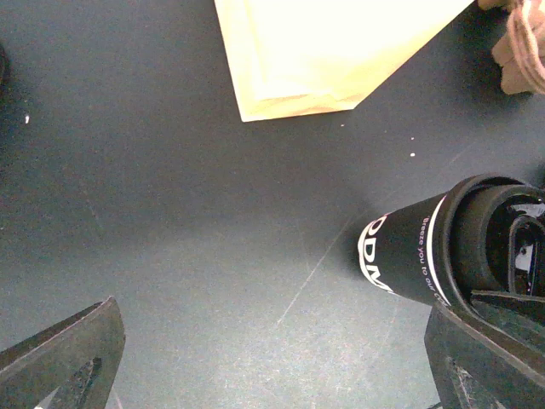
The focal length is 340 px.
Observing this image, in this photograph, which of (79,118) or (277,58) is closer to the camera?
(277,58)

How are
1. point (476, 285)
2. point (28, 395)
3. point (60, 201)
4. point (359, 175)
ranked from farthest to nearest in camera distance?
1. point (359, 175)
2. point (60, 201)
3. point (476, 285)
4. point (28, 395)

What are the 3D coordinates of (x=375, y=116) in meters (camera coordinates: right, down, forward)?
(0.102, -0.090, 0.330)

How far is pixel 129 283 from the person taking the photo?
245 mm

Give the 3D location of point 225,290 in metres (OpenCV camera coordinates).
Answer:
(-0.038, 0.065, 0.262)

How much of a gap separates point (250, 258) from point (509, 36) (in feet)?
1.159

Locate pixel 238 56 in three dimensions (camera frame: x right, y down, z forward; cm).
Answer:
(-2.8, -12.2, 27.1)

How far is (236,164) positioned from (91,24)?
0.538 feet

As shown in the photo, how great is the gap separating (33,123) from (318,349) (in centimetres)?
28.2

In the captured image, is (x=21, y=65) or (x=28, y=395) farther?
(x=21, y=65)

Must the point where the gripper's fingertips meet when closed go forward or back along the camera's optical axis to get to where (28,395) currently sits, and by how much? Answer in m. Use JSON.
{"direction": "back", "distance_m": 0.035}

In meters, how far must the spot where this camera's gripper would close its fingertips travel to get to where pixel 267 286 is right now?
0.179

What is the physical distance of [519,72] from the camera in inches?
13.92

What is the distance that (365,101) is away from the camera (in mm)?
330

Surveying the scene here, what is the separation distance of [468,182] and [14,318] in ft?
0.976

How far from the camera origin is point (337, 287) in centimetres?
28.8

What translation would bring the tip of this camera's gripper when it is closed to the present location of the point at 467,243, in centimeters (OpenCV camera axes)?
(9.9, -1.5, 7.4)

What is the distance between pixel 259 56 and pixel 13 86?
18.6 centimetres

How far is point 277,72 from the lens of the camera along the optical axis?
0.219 m

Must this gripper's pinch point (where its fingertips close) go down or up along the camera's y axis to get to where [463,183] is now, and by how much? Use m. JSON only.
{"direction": "up", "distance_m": 0.046}

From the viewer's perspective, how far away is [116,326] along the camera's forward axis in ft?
0.302

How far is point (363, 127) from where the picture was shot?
0.324 meters

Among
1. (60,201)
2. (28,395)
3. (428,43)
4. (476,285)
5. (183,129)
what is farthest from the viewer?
(428,43)

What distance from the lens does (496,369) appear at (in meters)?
0.066

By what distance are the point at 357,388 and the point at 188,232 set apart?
19.0 centimetres

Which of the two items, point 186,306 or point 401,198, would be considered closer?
point 186,306

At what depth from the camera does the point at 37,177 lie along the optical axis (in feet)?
0.788
